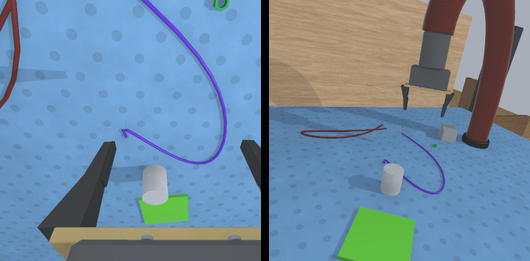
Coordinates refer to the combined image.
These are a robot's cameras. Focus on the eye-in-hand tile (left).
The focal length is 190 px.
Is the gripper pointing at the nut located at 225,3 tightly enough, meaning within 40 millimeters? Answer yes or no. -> No.
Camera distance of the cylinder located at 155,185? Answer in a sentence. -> From the lens, the cylinder located at 155,185 is about 291 millimeters away.
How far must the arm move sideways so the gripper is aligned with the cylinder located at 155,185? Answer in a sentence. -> For the fingers to line up with the cylinder located at 155,185, the hand should shift 19 millimeters to the left.
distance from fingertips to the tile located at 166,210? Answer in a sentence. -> The gap between the jaw tips and the tile located at 166,210 is about 313 millimeters.
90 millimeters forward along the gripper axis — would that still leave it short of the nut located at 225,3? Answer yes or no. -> Yes.
